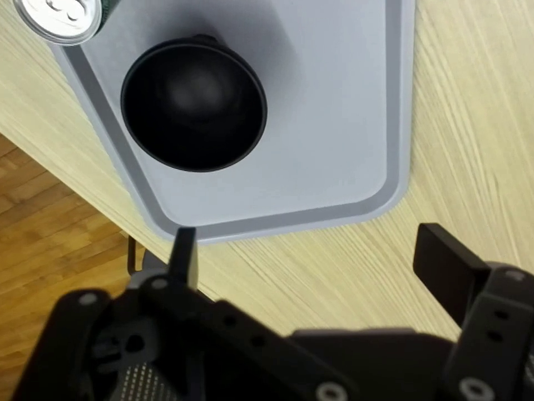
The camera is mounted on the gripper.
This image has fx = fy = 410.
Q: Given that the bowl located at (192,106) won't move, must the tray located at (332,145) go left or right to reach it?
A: left
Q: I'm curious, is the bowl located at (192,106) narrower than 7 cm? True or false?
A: false
